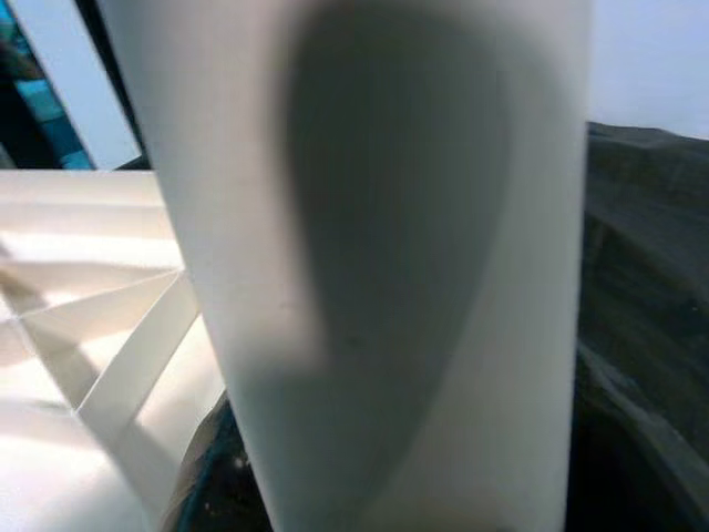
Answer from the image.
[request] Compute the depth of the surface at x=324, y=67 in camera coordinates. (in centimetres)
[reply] 4.5 cm
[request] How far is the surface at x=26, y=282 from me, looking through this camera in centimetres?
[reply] 27.3 cm
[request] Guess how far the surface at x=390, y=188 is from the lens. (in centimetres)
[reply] 4.9 cm
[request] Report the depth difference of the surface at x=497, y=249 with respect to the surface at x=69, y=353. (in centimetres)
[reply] -17.7 cm
